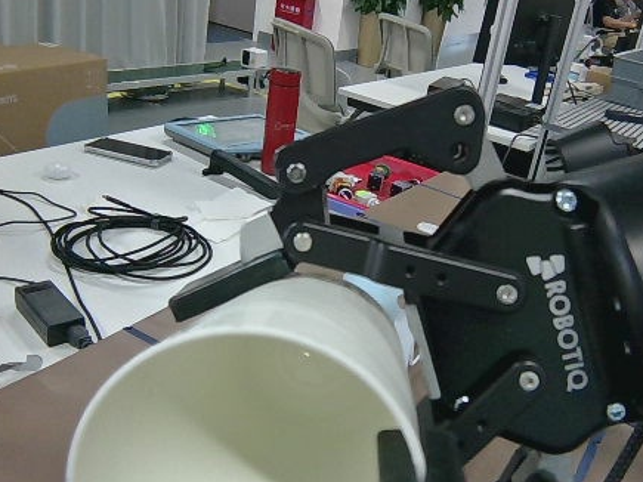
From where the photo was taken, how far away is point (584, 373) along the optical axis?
18.9 centimetres

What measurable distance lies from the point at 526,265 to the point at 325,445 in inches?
3.35

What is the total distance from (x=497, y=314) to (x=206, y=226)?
103.8 cm

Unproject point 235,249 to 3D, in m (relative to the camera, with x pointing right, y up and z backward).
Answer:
(-0.139, -0.013, -1.132)

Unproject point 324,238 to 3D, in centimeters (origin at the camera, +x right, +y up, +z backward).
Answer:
(0.1, 0.1, -18.7)

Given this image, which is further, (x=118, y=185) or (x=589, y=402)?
(x=118, y=185)

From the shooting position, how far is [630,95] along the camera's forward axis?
2311 mm

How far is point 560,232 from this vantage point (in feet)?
0.60

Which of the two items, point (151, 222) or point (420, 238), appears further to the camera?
point (151, 222)

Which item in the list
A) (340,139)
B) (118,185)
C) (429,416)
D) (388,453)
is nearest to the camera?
(388,453)

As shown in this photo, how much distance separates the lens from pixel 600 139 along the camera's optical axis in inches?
9.02

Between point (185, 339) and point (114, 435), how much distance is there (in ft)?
0.11

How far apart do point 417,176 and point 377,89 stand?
97.3cm

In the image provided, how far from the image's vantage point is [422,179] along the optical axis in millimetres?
1476

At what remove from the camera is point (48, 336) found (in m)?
0.84

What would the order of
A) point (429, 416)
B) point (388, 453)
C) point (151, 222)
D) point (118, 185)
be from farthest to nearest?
1. point (118, 185)
2. point (151, 222)
3. point (429, 416)
4. point (388, 453)

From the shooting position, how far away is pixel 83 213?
1.18m

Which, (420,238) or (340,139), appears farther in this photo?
(420,238)

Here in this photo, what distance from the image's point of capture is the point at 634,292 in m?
0.17

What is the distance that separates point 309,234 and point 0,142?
3.06m

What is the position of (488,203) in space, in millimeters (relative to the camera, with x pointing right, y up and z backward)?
(46, 10, -185)

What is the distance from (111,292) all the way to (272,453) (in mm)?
806

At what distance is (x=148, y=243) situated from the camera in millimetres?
1105
